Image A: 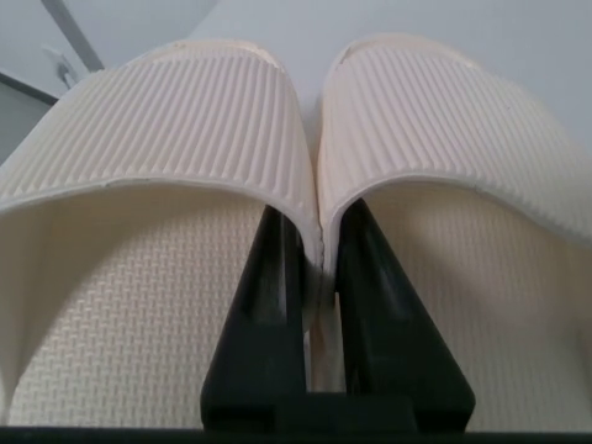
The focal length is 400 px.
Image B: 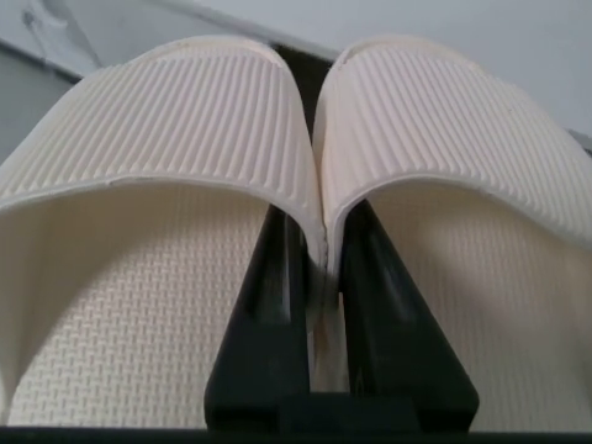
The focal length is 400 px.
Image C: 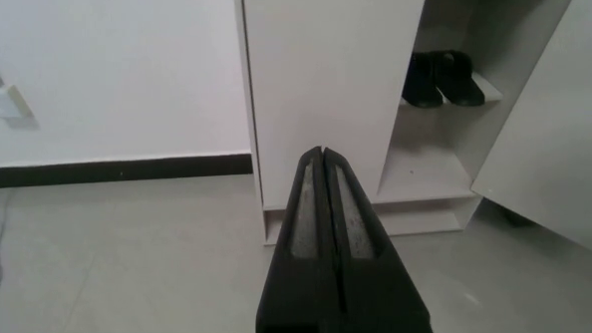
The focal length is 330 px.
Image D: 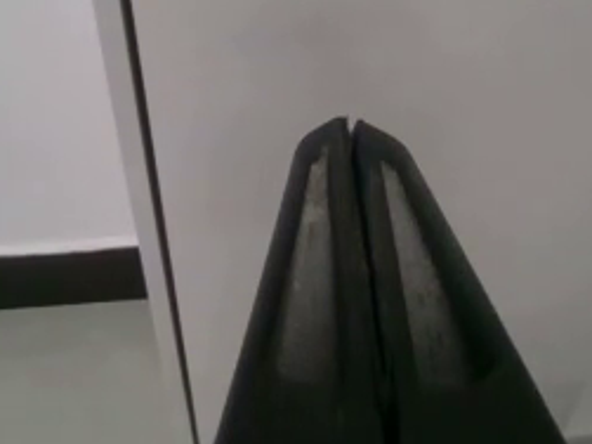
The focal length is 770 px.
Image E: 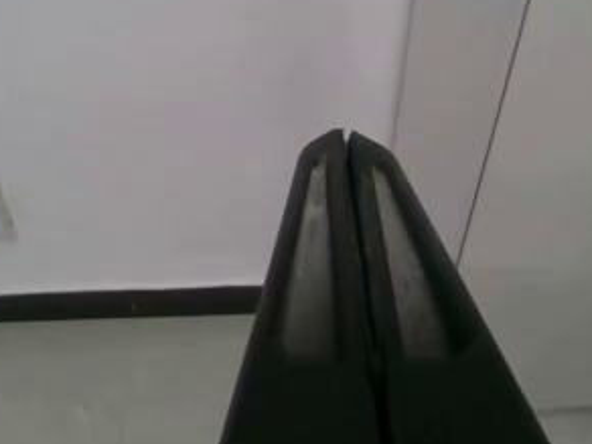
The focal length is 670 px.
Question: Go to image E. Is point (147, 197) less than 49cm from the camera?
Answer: Nope

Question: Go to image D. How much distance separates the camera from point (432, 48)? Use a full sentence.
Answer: The camera is separated from point (432, 48) by 30.6cm.

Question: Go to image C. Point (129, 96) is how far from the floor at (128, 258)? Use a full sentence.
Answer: The vector from the floor at (128, 258) to point (129, 96) has a length of 43.2cm.

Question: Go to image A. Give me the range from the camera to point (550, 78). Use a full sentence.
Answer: From the lens, point (550, 78) is about 32.6cm away.

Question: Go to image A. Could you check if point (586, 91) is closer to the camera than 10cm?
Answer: Nope

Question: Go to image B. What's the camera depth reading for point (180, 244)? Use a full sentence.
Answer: Point (180, 244) appears at a camera distance of 17.4cm.

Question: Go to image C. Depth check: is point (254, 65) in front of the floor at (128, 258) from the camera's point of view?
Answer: Yep

